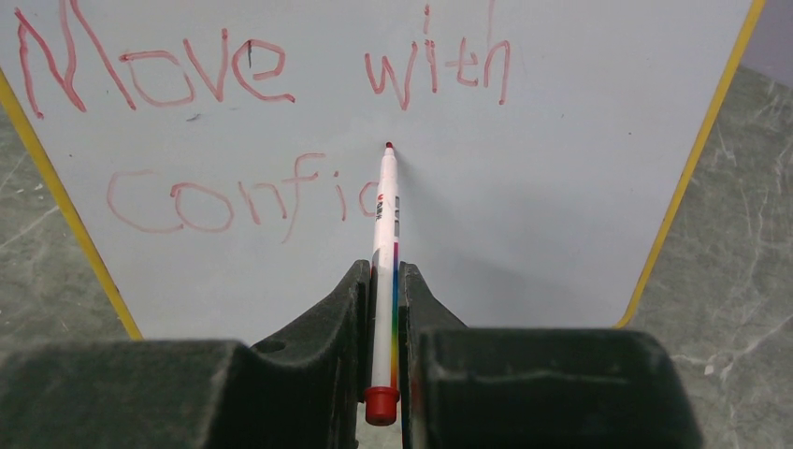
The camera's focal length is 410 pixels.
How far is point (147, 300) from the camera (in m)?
0.238
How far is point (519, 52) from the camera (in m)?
0.188
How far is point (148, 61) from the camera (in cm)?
17.0
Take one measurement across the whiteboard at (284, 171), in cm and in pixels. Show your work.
Actual size ≈ 33.4 cm
Edges: (55, 171), (683, 171)
Size in pixels = 683 − 55 = 628 px
